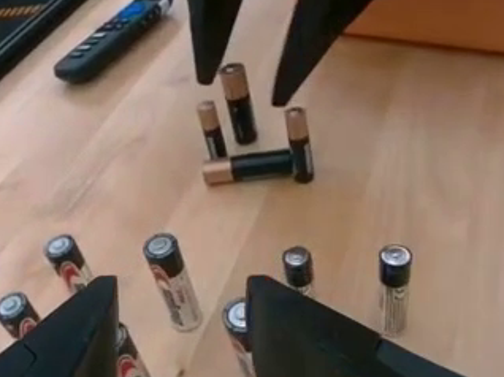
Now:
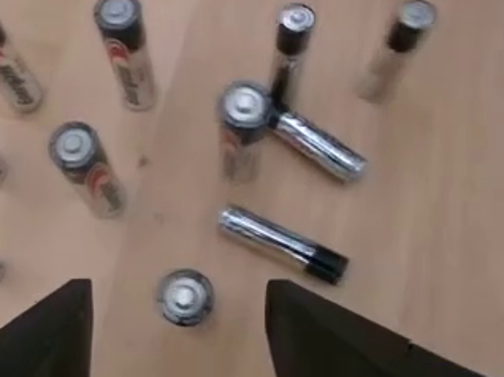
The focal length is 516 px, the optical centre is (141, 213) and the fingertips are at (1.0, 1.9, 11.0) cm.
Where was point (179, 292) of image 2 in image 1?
out of view
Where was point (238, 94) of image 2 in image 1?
[238, 307]
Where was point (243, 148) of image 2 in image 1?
[248, 354]
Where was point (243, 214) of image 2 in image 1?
out of view
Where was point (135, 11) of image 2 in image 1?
[172, 246]
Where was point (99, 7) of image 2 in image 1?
[147, 243]
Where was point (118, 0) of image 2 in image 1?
[161, 239]
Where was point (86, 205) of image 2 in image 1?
out of view
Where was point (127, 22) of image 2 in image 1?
[165, 253]
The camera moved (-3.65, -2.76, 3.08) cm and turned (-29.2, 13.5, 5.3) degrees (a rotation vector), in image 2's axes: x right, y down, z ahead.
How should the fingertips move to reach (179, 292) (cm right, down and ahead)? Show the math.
Match in image 1: out of view, so can't triangulate
Depth: about 12.8 cm
Right of the camera = (x - centre x) * depth / focal length = (179 - 141) * 12.8 / 516 = 0.9 cm
Down from the camera = (y - centre y) * depth / focal length = (292 - 213) * 12.8 / 516 = 2.0 cm
Offset = (right, down, depth) - fingertips = (0.9, 2.0, 12.8) - (1.0, 1.9, 11.0) = (-0.1, 0.1, 1.8) cm
Between the fingers? no
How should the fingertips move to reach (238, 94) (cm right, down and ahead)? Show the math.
Match in image 1: (238, 307)
Lens distortion: small
Without the rotation = (238, 307) rotated by (29.2, -13.5, -5.3) degrees = (110, 32)
Shift in x = 110 - 238 = -128 px
Pixels from centre = 110 - 141 = -31 px
Depth = (focal length * move right - pixels from centre * move ahead) / shift = (516 * (-3.65) - (-31) * 3.08) / (-128) = (-1883.4 - (-95.48)) / (-128) = -1787.92 / (-128) = 14.0 cm
Right of the camera = (x - centre x) * depth / focal length = (238 - 141) * 14.0 / 516 = 2.6 cm
Down from the camera = (y - centre y) * depth / focal length = (94 - 213) * 14.0 / 516 = -3.2 cm
Offset = (right, down, depth) - fingertips = (2.6, -3.2, 14.0) - (1.0, 1.9, 11.0) = (1.6, -5.1, 3.0) cm
Between the fingers? no
